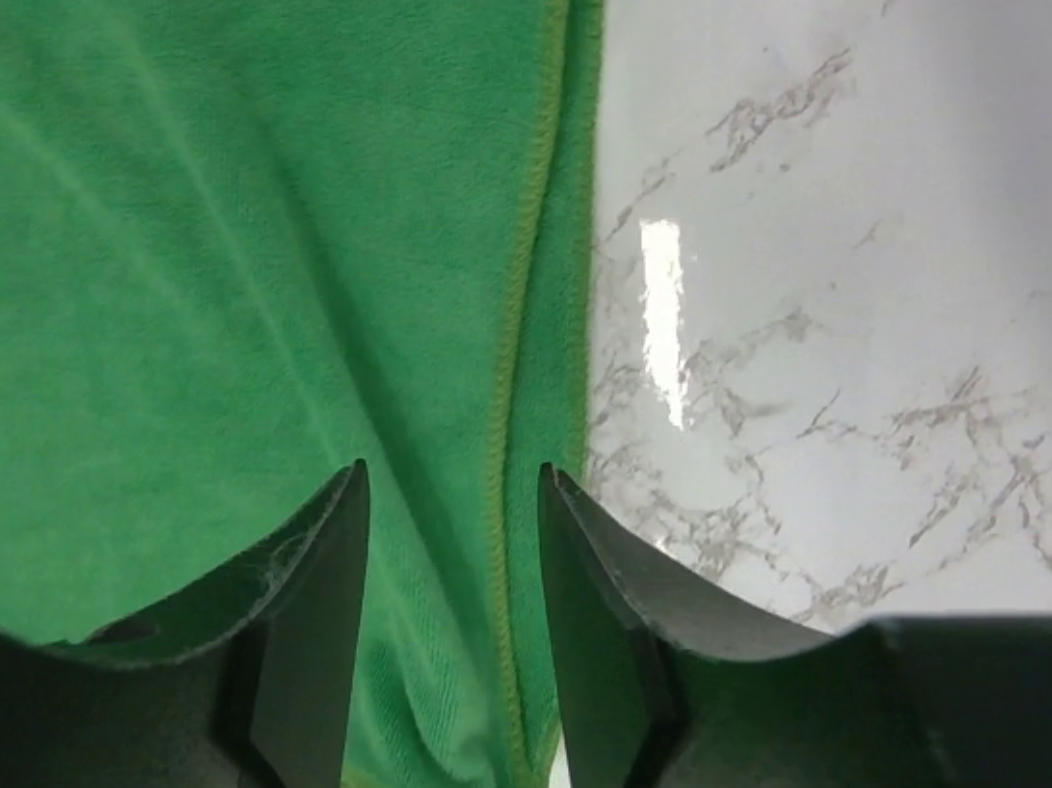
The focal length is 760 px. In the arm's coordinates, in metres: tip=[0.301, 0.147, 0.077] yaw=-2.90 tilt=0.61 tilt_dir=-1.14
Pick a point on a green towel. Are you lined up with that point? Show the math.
Green towel: pixel (222, 195)
Where the gripper would land, going straight down: (482, 400)
Gap right in the image ≈ -0.067 m
Gap up in the image ≈ 0.055 m
Image right, in the arm's axes = (cos(yaw), sin(yaw)) = (cos(-2.90), sin(-2.90)) = (-0.971, -0.239)
Image up, in the arm's axes = (-sin(yaw), cos(yaw)) = (0.239, -0.971)
Move = gap right · image right + gap up · image up = -0.067 · (-0.971, -0.239) + 0.055 · (0.239, -0.971) = (0.078, -0.037) m
New position = tip + move = (0.301, 0.147) + (0.078, -0.037) = (0.379, 0.110) m
Length of the move = √(0.078² + (-0.037)²) = 0.086 m
Lined up (within 0.02 m)? 0.086 ≥ 0.02, so no
